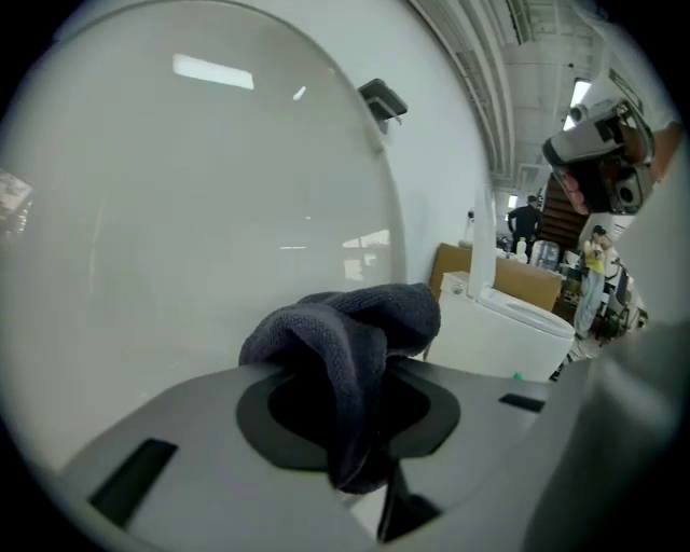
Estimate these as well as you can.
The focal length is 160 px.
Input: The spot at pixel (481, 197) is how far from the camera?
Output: 542 millimeters
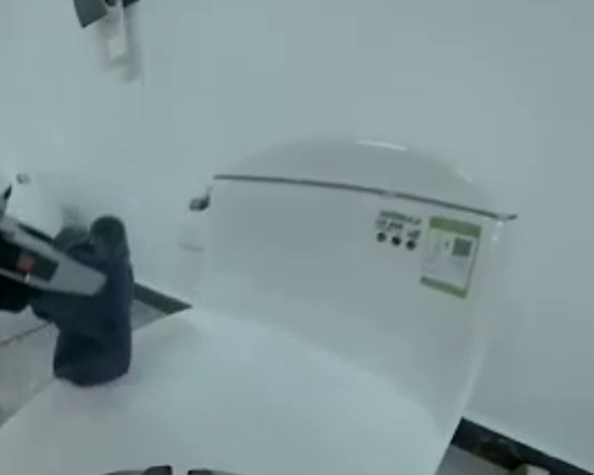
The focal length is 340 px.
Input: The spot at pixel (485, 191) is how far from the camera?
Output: 326 millimeters
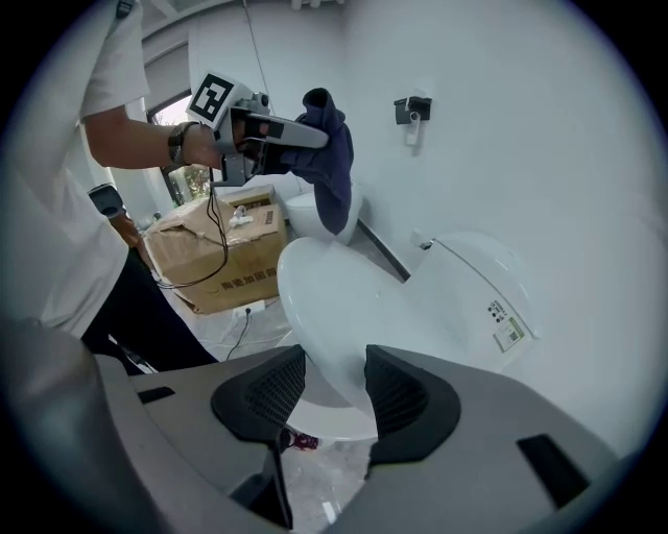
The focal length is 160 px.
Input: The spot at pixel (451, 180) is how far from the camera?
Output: 550 millimeters
